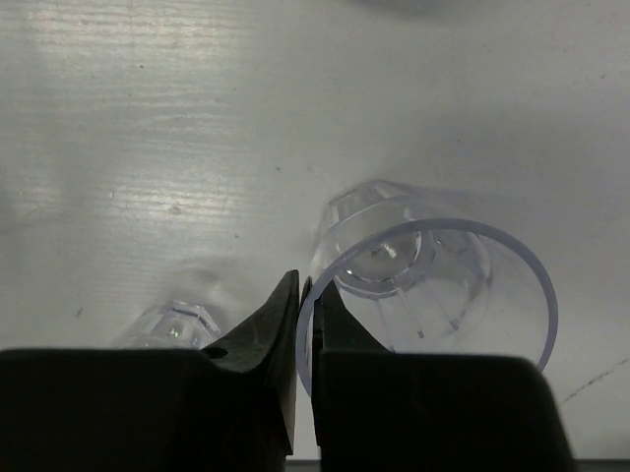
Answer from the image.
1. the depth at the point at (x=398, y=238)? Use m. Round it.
Approximately 0.20 m
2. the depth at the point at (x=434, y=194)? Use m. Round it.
Approximately 0.20 m
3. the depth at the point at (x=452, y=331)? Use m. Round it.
Approximately 0.22 m
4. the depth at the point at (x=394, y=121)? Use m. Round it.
Approximately 0.19 m
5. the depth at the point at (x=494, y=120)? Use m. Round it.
Approximately 0.19 m
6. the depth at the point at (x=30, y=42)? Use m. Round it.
Approximately 0.17 m
